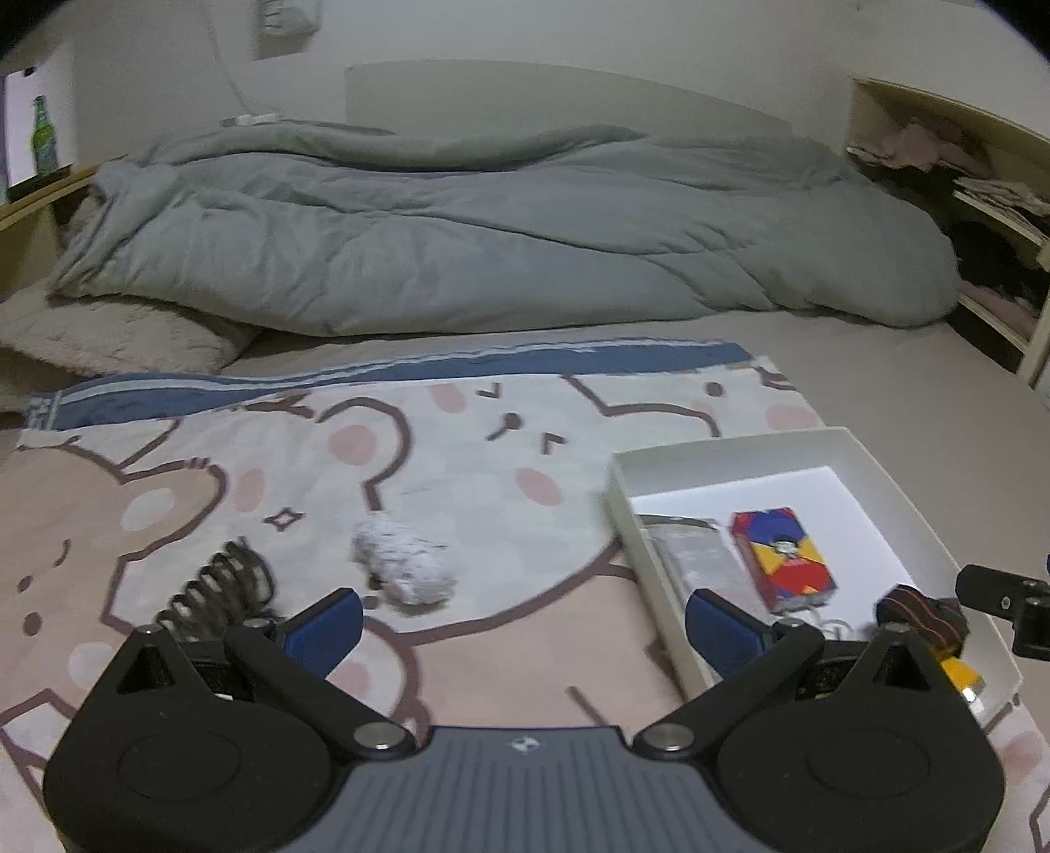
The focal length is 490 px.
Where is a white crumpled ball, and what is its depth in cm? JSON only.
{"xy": [407, 567], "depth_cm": 30.8}
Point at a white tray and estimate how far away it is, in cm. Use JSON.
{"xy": [880, 473], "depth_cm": 38.4}
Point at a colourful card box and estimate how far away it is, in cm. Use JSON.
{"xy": [784, 558], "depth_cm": 33.8}
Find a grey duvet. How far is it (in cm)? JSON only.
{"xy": [498, 222], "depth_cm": 62.5}
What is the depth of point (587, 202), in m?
0.658
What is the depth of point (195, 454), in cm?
40.9
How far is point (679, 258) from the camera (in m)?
0.670
